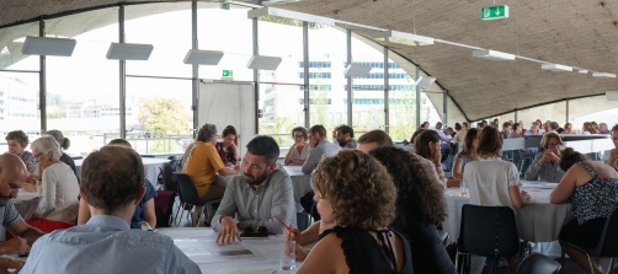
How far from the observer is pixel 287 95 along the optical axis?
18081mm

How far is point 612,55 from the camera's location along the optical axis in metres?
22.1

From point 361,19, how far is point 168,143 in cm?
600

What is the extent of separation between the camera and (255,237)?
371cm

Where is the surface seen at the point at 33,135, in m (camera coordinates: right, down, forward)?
(-5.38, -0.02, 13.64)

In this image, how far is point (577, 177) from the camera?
17.2ft

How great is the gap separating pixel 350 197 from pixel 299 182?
5.56 metres

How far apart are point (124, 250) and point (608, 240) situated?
4.00m

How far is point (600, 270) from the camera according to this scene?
18.6 ft

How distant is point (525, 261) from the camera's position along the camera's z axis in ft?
9.56

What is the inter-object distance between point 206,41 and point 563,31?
10.3 metres

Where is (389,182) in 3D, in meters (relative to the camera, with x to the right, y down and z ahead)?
(0.28, 0.16, 2.52)

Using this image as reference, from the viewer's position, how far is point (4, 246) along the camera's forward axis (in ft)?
9.82

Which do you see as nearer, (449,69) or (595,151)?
(595,151)

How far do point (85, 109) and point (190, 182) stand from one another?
24.9 ft

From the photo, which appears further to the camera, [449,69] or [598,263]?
[449,69]

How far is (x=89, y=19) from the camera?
14.0 meters

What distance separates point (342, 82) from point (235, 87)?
4006mm

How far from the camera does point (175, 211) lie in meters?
9.93

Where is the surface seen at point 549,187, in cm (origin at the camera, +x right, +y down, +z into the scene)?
(219, 46, 658)

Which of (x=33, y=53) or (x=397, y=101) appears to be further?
(x=397, y=101)

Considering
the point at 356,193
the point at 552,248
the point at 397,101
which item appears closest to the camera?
the point at 356,193

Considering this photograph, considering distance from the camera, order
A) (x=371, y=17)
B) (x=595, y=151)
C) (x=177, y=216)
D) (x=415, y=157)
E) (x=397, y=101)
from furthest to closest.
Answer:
(x=397, y=101) → (x=371, y=17) → (x=595, y=151) → (x=177, y=216) → (x=415, y=157)
